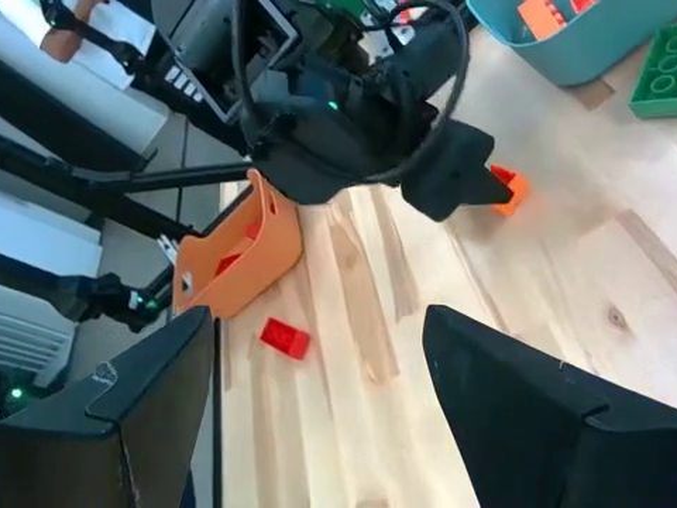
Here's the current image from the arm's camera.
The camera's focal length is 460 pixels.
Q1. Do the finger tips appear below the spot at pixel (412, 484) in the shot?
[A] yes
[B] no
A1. B

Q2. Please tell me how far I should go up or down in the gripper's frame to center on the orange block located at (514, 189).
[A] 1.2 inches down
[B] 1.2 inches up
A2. A

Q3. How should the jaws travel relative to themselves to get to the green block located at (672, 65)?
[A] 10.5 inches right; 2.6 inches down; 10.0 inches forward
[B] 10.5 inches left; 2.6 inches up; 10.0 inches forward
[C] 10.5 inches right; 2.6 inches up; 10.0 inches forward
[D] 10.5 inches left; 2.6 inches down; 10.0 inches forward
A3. C

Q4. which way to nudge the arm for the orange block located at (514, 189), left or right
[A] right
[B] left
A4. A

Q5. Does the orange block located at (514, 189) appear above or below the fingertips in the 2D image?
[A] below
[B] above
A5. B

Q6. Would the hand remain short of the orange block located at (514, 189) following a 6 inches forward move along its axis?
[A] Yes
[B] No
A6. A

